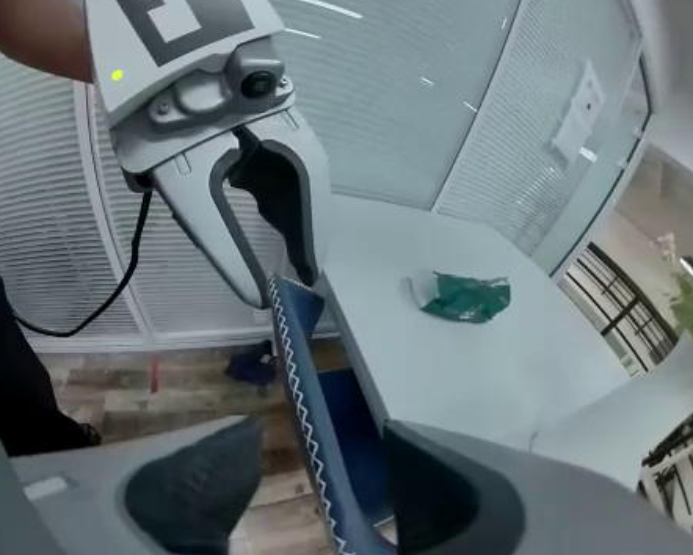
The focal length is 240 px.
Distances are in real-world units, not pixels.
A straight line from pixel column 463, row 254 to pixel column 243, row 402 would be 98.4 centimeters long.
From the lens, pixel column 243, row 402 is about 85.1 centimeters away.
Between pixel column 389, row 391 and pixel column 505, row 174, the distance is 111.8 centimeters.
